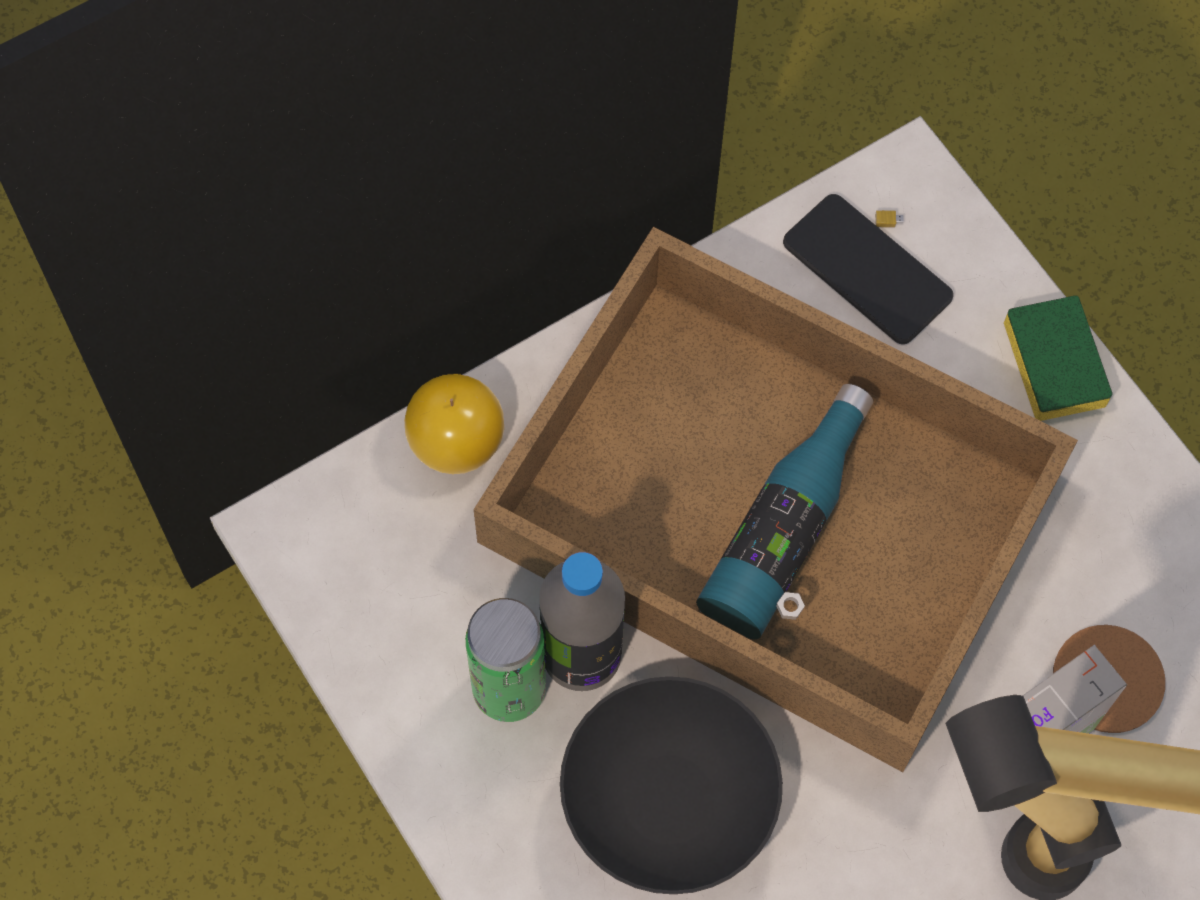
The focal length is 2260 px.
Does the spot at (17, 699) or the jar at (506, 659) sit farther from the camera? The spot at (17, 699).
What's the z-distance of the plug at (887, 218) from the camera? 2.02 m.
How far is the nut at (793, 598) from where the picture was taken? 1.84 m.
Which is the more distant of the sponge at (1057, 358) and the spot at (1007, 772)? The sponge at (1057, 358).
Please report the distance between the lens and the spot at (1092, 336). 1.96 m.
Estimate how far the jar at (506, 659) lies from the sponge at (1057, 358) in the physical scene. 0.57 m.
